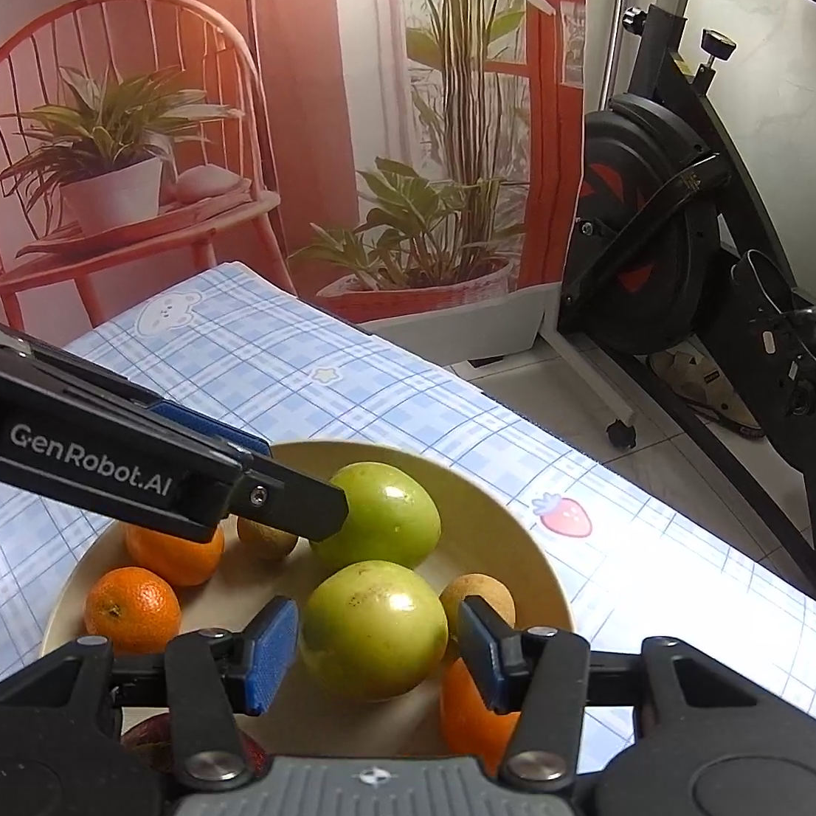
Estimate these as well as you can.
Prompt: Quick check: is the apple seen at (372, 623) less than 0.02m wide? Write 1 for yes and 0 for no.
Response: 0

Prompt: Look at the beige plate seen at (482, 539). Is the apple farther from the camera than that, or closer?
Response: closer

